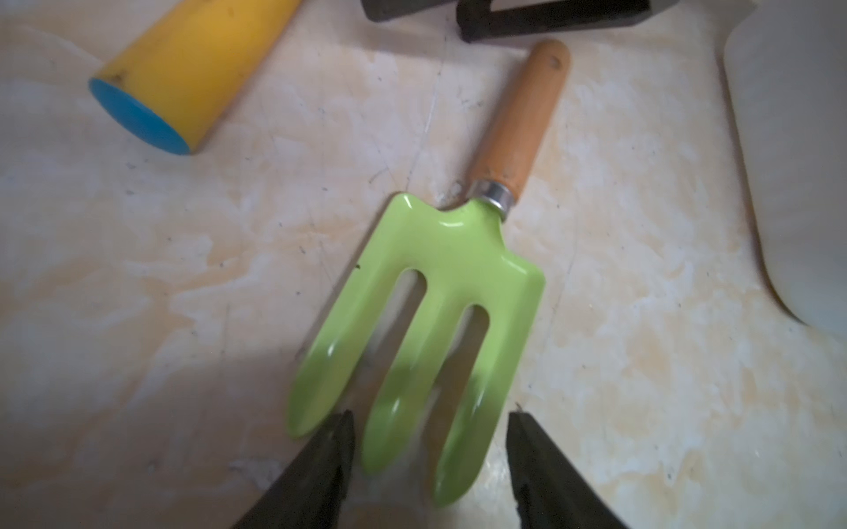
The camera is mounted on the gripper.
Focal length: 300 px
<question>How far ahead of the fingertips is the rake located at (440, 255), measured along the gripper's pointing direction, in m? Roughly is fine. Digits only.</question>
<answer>0.05</answer>
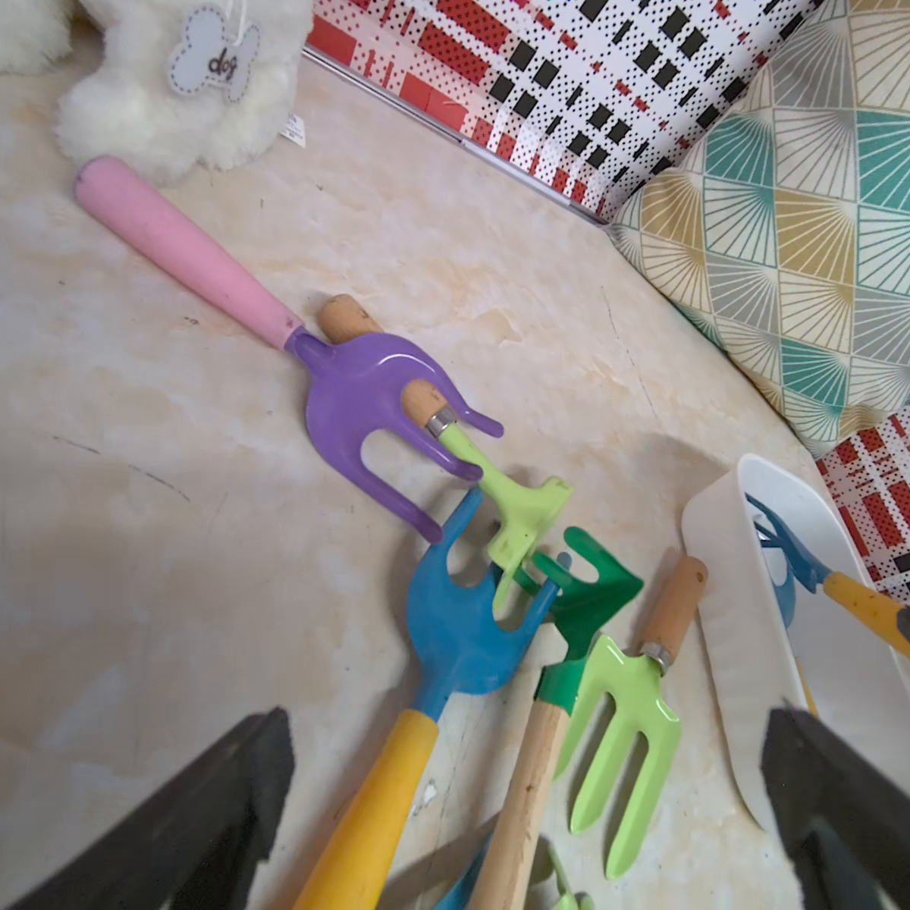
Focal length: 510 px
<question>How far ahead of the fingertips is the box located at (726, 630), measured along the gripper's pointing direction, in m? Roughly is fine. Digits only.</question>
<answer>0.19</answer>
